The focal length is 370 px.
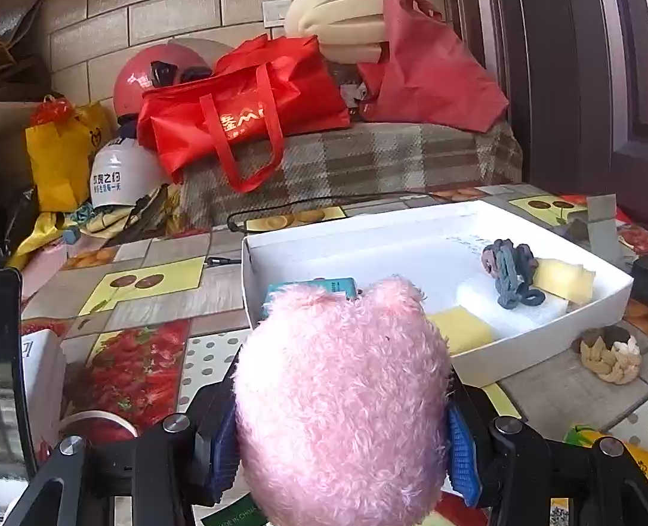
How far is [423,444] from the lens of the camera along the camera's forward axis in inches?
3.06

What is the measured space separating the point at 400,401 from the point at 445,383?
0.017 metres

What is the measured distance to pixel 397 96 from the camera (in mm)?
671

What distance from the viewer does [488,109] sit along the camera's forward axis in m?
0.626

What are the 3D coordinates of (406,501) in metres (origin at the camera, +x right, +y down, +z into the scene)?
(0.019, 0.055, 0.070)

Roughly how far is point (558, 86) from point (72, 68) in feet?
4.180

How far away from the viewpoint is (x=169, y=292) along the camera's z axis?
385mm

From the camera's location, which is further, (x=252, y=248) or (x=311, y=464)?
(x=252, y=248)

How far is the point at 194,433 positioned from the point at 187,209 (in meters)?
0.657

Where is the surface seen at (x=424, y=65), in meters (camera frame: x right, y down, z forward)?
(0.194, -0.390, 0.631)

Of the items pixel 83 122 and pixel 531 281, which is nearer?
pixel 531 281

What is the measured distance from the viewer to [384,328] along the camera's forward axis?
90 mm

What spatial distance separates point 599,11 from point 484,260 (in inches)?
30.85

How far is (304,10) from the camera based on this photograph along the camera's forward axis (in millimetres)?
638

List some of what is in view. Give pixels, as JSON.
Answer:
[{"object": "white tray", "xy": [608, 294]}]

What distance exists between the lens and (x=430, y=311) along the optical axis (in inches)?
11.38

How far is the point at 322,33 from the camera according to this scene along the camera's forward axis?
66.6 cm

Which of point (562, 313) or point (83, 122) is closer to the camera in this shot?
point (562, 313)
